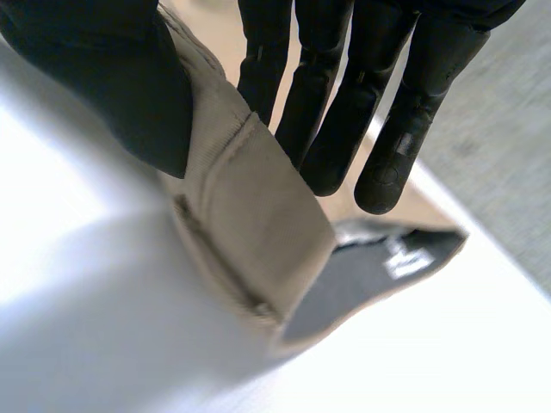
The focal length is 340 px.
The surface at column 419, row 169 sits 603 mm from the camera.
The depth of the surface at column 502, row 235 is 562 mm.
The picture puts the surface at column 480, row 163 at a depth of 563 mm.
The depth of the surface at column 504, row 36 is 514 mm.
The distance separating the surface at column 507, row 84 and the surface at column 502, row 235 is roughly 242 mm.
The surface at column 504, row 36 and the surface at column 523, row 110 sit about 117 mm from each other.
